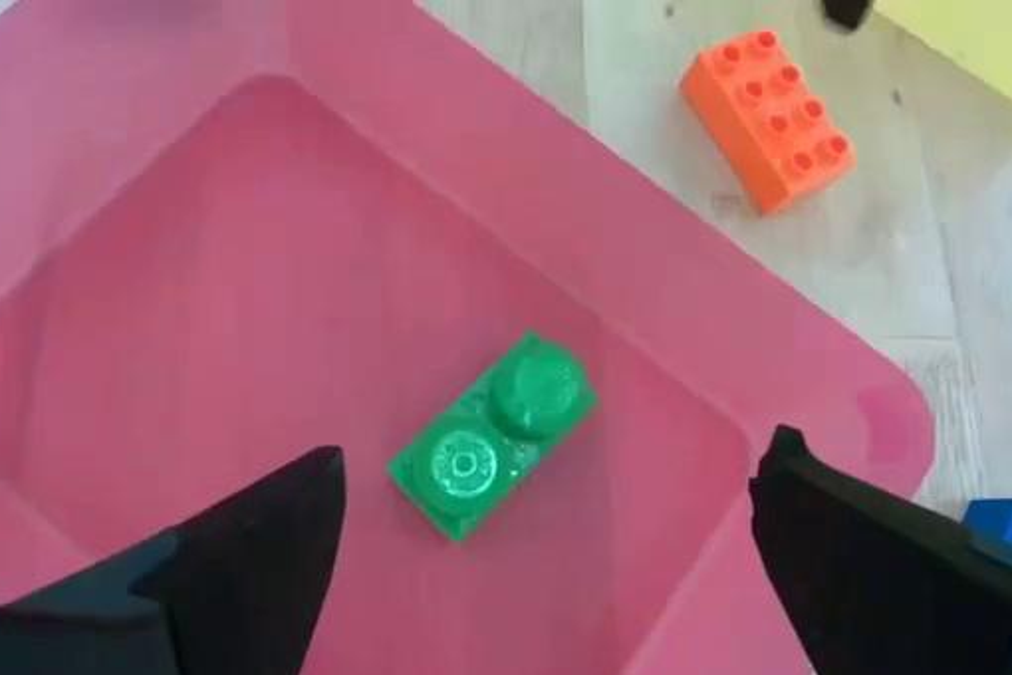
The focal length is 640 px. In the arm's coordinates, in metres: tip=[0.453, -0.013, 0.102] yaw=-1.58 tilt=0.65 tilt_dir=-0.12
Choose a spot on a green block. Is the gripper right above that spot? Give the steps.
Green block: pixel (491, 441)
Spot straight below the gripper: (498, 499)
Gap right in the picture ≈ -0.002 m
Gap up in the picture ≈ 0.016 m
Picture right, in the arm's axes = (cos(yaw), sin(yaw)) = (cos(-1.58), sin(-1.58)) = (-0.009, -1.000)
Picture up, in the arm's axes = (-sin(yaw), cos(yaw)) = (1.000, -0.009)
Move = gap right * picture right + gap up * picture up = -0.002 * (-0.009, -1.000) + 0.016 * (1.000, -0.009) = (0.016, 0.002) m
Target = tip + move = (0.453, -0.013) + (0.016, 0.002) = (0.469, -0.011) m
Length of the move = sqrt(0.016^2 + 0.002^2) = 0.016 m
Lined up (within 0.02 m)? 0.016 < 0.02, so yes
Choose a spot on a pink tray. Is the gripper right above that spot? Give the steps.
Pink tray: pixel (82, 179)
Spot straight below the gripper: (498, 499)
Gap right in the picture ≈ -0.134 m
Gap up in the picture ≈ 0.102 m
Picture right, in the arm's axes = (cos(yaw), sin(yaw)) = (cos(-1.58), sin(-1.58)) = (-0.009, -1.000)
Picture up, in the arm's axes = (-sin(yaw), cos(yaw)) = (1.000, -0.009)
Move = gap right * picture right + gap up * picture up = -0.134 * (-0.009, -1.000) + 0.102 * (1.000, -0.009) = (0.103, 0.133) m
Target = tip + move = (0.453, -0.013) + (0.103, 0.133) = (0.556, 0.120) m
Length of the move = sqrt(0.103^2 + 0.133^2) = 0.168 m
Lined up (within 0.02 m)? 0.168 >= 0.02, so no
